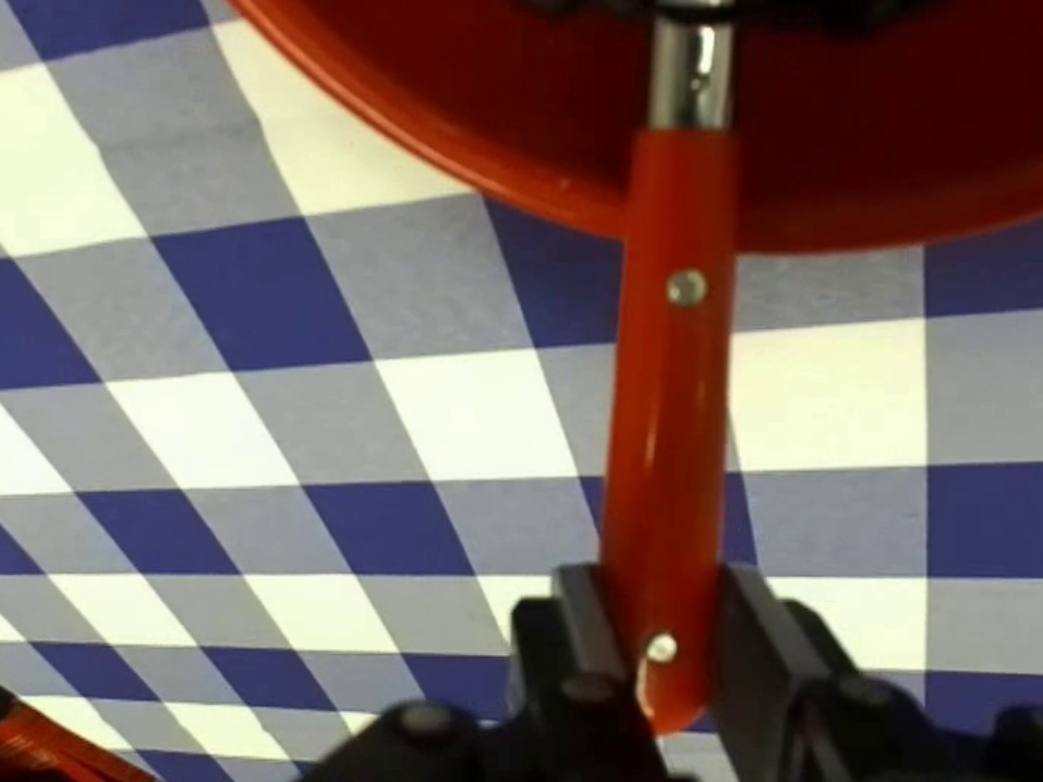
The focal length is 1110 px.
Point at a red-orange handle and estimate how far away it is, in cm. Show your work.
Location: (681, 219)
Edges: (612, 427), (725, 433)
Size in pixels = √((725 - 612)² + (433 - 427)²) = 113 px
Actual size ≈ 1.6 cm
Distance from the camera = focal length · actual size / size in pixels = 1110 · 1.6 / 113 = 15.7 cm
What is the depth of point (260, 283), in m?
0.260
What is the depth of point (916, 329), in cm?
22.5
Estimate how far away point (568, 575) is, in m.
0.161
